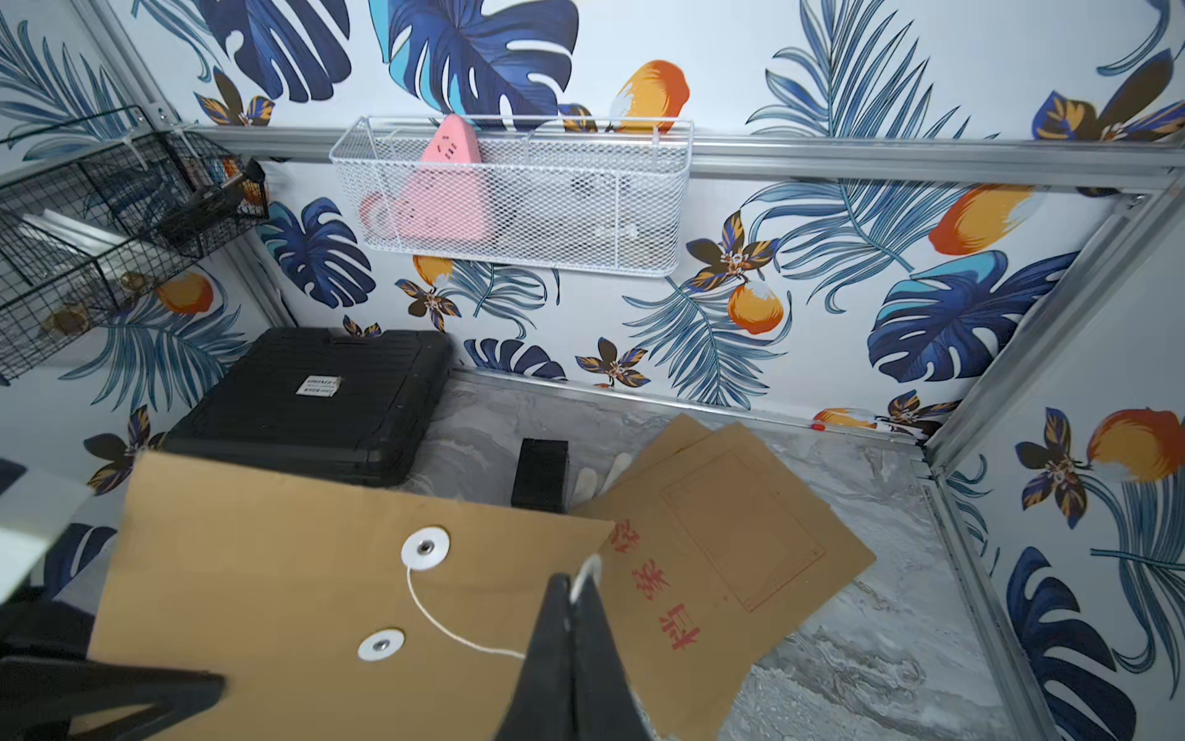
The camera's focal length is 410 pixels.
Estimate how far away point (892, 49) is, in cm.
39.0
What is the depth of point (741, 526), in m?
0.564
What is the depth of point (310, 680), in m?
0.231
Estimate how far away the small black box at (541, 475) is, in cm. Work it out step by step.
True span: about 7.0 cm
Edge pixels: (516, 473), (565, 477)
Span in the image = sqrt((565 - 516)^2 + (477 - 473)^2) = 49 px
Depth = focal length * true span / span in the image = 410 * 7.0 / 49 = 58.6 cm
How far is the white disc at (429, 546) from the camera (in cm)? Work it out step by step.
True span: about 2.7 cm
Edge pixels: (402, 560), (449, 537)
Span in the image = sqrt((449 - 402)^2 + (560 - 537)^2) = 52 px
Depth = focal length * true span / span in the image = 410 * 2.7 / 52 = 21.3 cm
